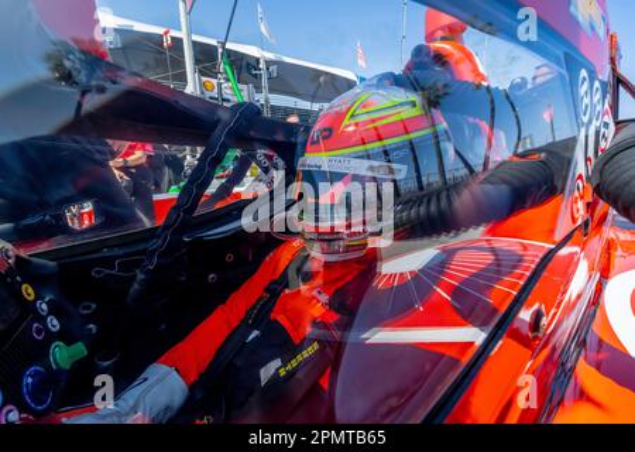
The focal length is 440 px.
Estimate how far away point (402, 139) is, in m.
0.703
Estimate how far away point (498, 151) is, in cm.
71.3
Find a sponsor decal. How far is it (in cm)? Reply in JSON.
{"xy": [354, 167], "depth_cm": 71.9}
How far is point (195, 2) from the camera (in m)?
0.853
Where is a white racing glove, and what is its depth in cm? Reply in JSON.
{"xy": [143, 400], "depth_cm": 72.1}
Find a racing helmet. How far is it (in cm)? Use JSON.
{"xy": [367, 165], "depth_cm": 70.9}
